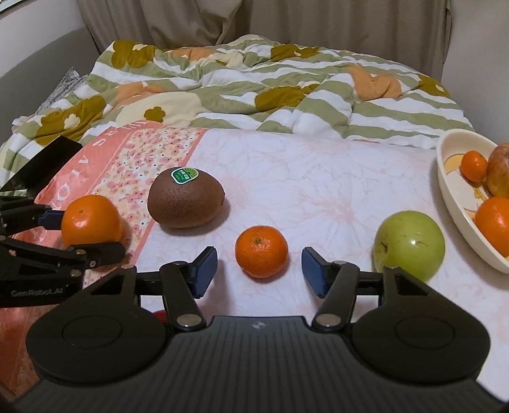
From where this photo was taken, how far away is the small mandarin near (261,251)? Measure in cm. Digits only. 14.9
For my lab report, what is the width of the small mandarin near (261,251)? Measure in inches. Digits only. 1.4
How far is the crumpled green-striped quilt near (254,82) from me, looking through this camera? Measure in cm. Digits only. 70.3
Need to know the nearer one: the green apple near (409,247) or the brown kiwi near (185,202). green apple
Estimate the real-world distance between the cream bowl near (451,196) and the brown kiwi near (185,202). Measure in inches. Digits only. 8.6
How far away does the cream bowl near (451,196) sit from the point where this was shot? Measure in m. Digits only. 0.152
